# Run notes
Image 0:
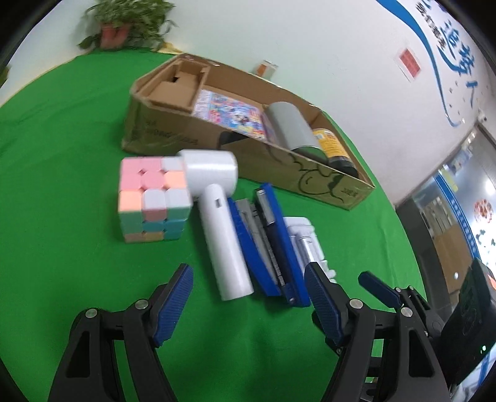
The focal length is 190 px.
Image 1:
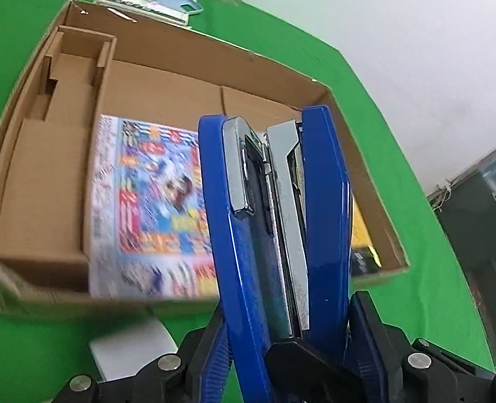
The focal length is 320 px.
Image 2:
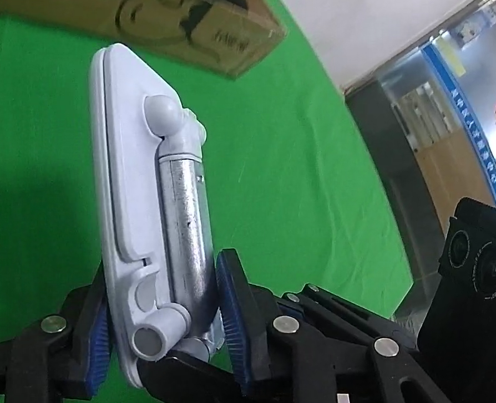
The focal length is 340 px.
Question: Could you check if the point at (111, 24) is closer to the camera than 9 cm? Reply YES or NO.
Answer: NO

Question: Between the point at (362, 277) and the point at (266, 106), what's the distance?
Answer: around 24.7 cm

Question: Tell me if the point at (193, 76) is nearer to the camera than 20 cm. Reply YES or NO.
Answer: NO

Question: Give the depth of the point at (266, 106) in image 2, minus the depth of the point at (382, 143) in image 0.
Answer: -85.5 cm

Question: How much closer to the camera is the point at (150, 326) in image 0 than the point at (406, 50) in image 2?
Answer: 223.0 cm

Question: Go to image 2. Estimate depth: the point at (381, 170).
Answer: around 262.8 cm

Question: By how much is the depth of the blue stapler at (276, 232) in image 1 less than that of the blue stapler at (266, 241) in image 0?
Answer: 6.2 cm

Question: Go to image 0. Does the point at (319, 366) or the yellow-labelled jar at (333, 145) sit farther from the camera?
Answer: the yellow-labelled jar at (333, 145)

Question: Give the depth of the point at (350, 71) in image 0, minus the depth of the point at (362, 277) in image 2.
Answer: 35.3 cm

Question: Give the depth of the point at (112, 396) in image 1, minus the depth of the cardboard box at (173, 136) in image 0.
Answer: -12.8 cm

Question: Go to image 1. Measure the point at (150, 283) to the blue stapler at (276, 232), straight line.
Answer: around 14.0 cm

